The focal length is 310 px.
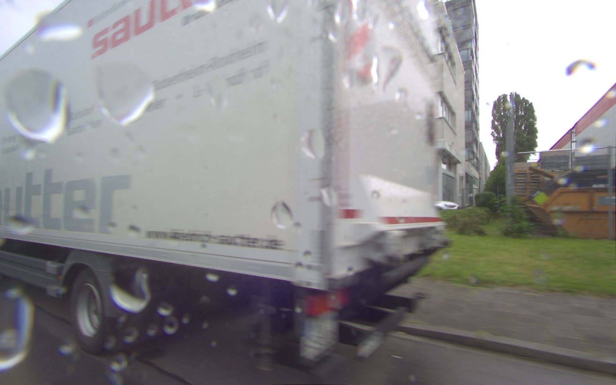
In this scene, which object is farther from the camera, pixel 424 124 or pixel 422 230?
pixel 424 124

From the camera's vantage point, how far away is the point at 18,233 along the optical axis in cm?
417

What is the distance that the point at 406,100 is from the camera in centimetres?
265

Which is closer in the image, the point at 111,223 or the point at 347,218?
the point at 347,218

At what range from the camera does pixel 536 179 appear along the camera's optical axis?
1544 cm

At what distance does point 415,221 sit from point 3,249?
20.0ft

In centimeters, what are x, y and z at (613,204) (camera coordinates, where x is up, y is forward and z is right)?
(-15, 827, 800)

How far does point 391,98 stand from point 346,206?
3.32 feet

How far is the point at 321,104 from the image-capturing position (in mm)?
1585

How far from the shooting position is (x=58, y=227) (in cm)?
344

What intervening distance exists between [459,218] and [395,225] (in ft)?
35.3

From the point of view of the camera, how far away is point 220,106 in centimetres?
212

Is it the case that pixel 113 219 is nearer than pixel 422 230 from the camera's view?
No

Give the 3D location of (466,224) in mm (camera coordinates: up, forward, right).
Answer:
(-819, 10153, 5086)

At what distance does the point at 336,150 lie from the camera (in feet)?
5.38

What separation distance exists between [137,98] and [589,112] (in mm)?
39147

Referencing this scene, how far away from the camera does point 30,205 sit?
154 inches

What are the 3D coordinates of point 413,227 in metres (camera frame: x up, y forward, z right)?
(-0.20, 2.28, 0.76)

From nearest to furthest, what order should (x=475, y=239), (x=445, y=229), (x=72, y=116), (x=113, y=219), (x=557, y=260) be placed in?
1. (x=113, y=219)
2. (x=445, y=229)
3. (x=72, y=116)
4. (x=557, y=260)
5. (x=475, y=239)

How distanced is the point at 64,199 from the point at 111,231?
111 cm

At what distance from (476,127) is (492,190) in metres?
46.2

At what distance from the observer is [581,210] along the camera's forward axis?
30.1ft

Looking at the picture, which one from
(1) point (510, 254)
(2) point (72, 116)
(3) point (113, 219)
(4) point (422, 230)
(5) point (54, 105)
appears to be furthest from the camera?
(1) point (510, 254)
